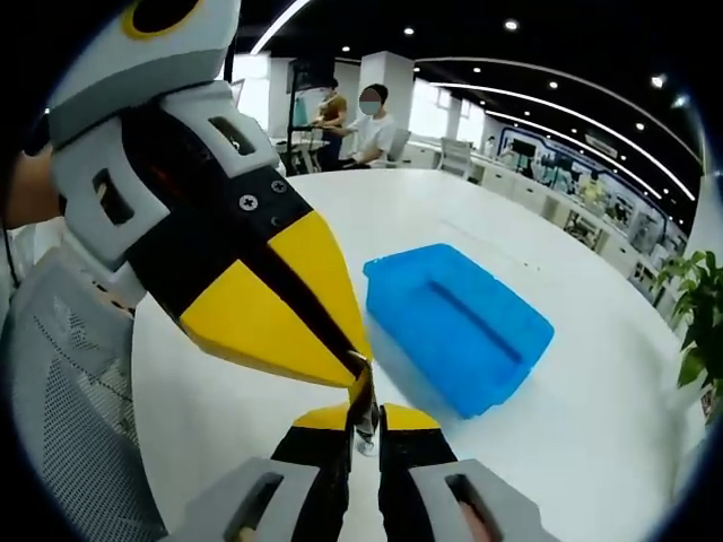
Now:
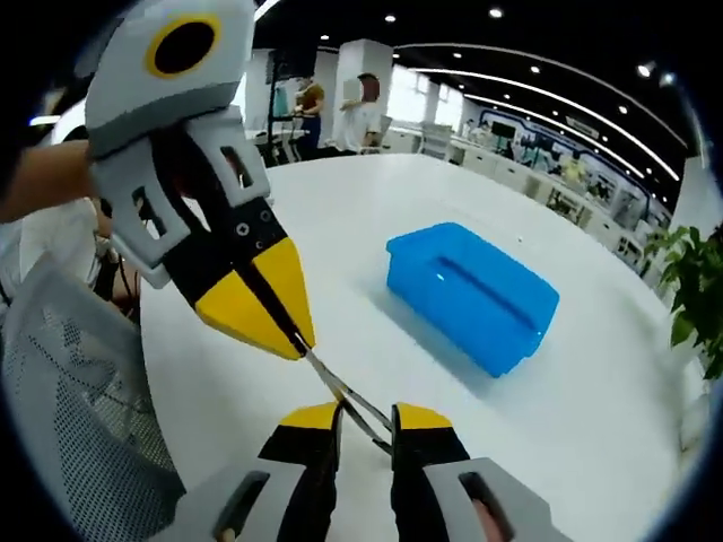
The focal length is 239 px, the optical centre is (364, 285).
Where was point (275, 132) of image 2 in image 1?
[294, 142]
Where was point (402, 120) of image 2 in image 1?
[423, 135]
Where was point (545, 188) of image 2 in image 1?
[563, 209]
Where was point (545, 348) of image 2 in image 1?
[534, 385]
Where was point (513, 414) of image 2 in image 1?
[481, 459]
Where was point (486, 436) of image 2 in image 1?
hidden
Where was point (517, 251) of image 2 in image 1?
[521, 276]
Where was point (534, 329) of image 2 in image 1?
[521, 363]
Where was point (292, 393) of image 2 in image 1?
[252, 406]
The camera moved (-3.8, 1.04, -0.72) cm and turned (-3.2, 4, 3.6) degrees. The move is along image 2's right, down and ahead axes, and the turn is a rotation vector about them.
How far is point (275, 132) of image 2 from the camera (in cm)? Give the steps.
In image 1: (294, 142)
Lens distortion: too large to triangulate
Depth by eye ≈ 160.3 cm
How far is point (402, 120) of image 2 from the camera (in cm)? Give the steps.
In image 1: (423, 135)
Lens distortion: too large to triangulate
Depth by eye ≈ 393.9 cm
